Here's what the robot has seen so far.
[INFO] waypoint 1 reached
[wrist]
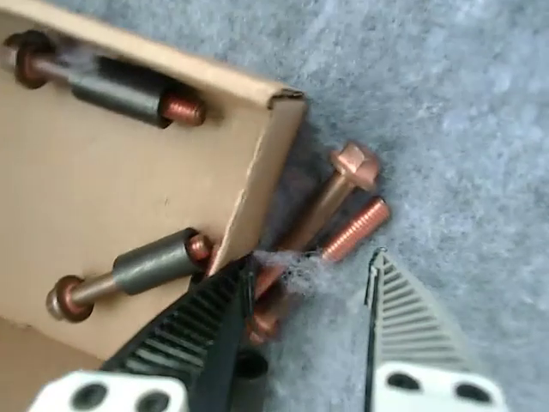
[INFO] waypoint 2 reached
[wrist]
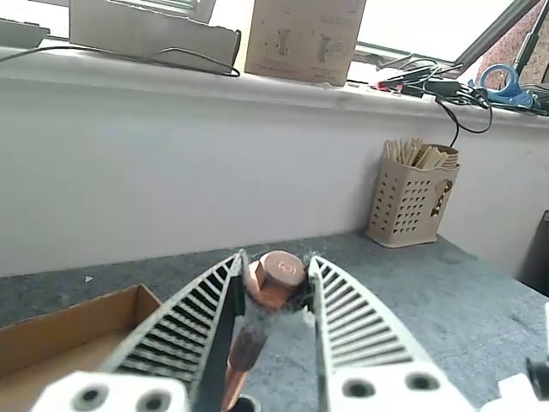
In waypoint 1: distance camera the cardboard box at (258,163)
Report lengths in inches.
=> 4.0 inches
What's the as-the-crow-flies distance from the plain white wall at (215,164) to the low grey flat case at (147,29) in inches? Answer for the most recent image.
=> 7.6 inches
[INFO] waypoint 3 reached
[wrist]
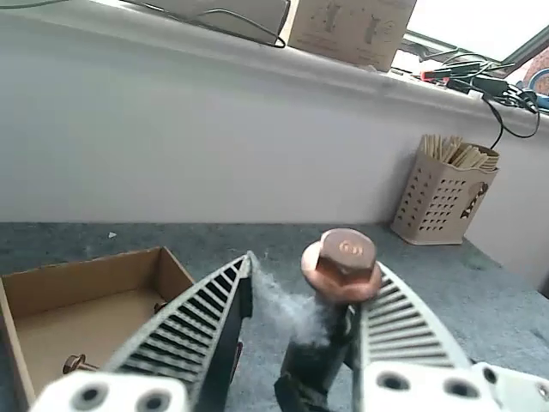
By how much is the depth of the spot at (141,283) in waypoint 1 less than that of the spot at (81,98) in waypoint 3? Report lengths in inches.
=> 11.2 inches
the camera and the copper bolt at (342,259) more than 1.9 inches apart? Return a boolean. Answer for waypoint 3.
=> true
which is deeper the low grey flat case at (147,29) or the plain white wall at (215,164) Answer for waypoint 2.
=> the plain white wall
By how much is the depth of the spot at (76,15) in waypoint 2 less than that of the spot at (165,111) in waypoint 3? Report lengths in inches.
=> 3.0 inches
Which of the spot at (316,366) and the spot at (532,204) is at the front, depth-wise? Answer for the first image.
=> the spot at (532,204)
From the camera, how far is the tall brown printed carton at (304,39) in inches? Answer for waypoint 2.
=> 22.9 inches
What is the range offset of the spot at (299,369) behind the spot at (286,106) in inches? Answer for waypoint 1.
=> 2.7 inches
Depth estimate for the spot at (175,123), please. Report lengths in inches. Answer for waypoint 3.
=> 19.4 inches
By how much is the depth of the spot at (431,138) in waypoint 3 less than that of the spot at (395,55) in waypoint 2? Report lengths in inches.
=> 18.8 inches
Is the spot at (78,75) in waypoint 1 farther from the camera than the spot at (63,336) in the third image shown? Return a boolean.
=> false
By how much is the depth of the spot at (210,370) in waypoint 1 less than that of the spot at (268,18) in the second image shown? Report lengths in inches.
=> 18.1 inches
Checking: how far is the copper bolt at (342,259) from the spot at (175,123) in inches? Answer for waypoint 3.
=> 16.9 inches
